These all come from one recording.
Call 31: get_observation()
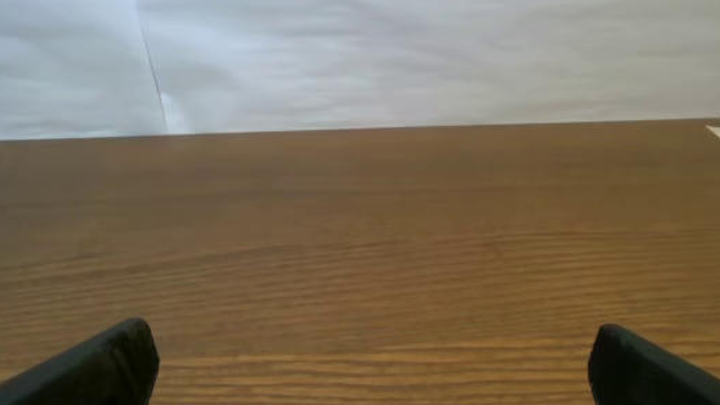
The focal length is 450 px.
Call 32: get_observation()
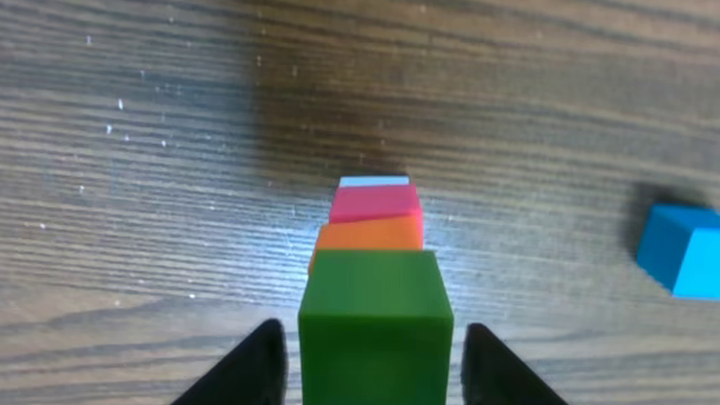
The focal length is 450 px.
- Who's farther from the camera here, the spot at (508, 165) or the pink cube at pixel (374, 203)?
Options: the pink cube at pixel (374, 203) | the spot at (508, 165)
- the spot at (508, 165)
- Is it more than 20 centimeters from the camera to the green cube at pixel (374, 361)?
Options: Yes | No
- No
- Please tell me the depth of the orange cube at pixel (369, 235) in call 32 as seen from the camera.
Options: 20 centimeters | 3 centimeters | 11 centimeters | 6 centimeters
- 11 centimeters
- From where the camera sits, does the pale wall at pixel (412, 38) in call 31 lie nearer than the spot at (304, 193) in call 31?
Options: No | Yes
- No
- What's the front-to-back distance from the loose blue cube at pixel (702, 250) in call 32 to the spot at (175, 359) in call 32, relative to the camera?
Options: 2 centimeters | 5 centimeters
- 5 centimeters
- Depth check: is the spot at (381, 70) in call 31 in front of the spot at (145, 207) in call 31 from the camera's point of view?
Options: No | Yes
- No
